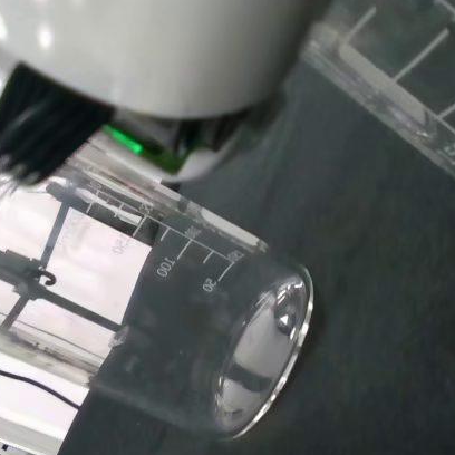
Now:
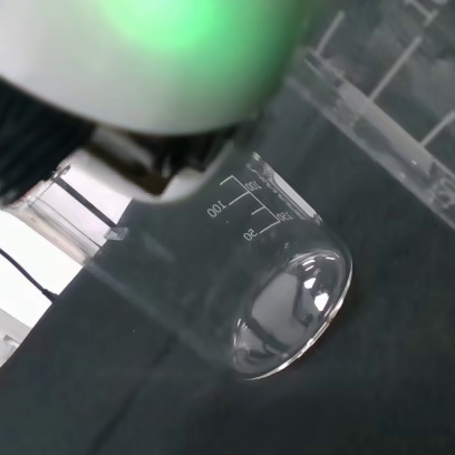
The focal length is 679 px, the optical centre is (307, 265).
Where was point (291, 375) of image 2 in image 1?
[268, 420]
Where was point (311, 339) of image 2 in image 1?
[283, 377]
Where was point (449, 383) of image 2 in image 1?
[411, 376]
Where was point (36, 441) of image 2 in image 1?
out of view
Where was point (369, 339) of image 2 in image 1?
[334, 356]
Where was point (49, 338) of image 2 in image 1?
[72, 454]
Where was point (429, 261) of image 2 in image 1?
[380, 255]
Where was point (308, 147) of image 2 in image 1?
[270, 189]
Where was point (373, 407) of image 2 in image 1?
[343, 429]
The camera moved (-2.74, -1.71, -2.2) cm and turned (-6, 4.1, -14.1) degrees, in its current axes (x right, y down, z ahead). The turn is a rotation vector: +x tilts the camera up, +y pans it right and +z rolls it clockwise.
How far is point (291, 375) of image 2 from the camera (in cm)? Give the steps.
In image 1: (268, 420)
Lens distortion: small
With the camera's turn undone = (268, 420) rotated by (6, -4.1, 14.1) degrees = (193, 328)
Shift in x = 193 - 291 = -98 px
Pixels from centre = 193 - 307 = -114 px
Depth = (focal length * move right - pixels from centre * move ahead) / shift = (679 * (-2.74) - (-114) * (-2.2)) / (-98) = (-1860.46 - 250.8) / (-98) = -2111.26 / (-98) = 21.5 cm
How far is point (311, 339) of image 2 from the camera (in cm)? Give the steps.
In image 1: (283, 377)
Lens distortion: small
With the camera's turn undone = (283, 377) rotated by (6, -4.1, 14.1) degrees = (217, 291)
Shift in x = 217 - 311 = -94 px
Pixels from centre = 217 - 307 = -90 px
Depth = (focal length * move right - pixels from centre * move ahead) / shift = (679 * (-2.74) - (-90) * (-2.2)) / (-94) = (-1860.46 - 198) / (-94) = -2058.46 / (-94) = 21.9 cm
